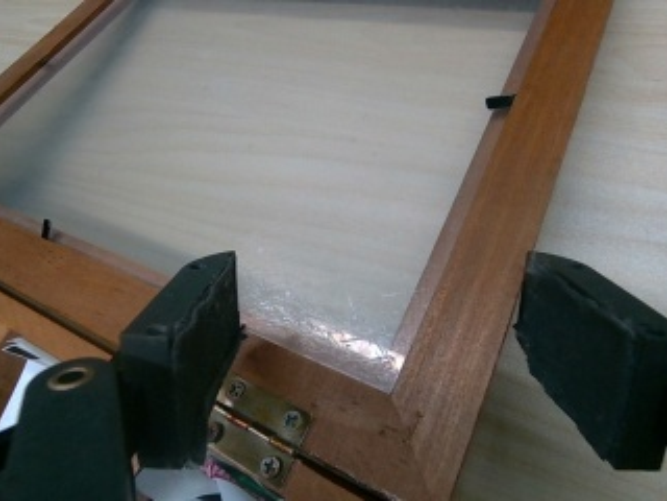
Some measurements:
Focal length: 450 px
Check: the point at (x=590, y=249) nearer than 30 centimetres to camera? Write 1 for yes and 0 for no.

1

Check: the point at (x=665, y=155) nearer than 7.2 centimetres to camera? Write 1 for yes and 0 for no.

0

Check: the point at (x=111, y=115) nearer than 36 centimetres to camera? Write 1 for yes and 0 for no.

1

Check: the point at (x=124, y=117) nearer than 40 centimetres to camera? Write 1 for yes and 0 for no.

1

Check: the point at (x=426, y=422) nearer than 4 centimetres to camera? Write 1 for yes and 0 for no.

0

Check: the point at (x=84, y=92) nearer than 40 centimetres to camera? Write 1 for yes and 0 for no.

1

